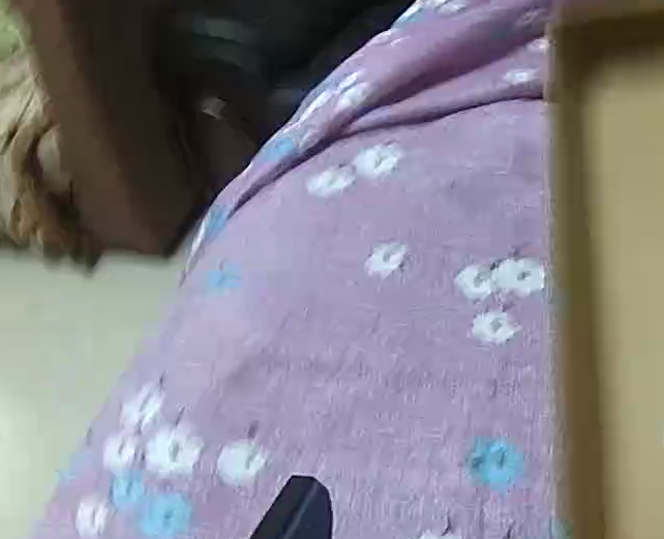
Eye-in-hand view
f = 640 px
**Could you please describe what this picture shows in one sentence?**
A purple fabric with white and blue flowers fills most of the view, with a tan box-like object at the right edge, a dark brown post at the upper left and a dark gripper tip at the bottom.

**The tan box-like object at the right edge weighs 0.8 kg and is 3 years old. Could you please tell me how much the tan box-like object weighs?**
0.8 kg

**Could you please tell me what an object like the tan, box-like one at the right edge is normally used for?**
Holding or storing things

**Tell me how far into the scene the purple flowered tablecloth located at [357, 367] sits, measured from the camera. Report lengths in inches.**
About 11.3 inches

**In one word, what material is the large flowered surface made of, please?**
Fabric

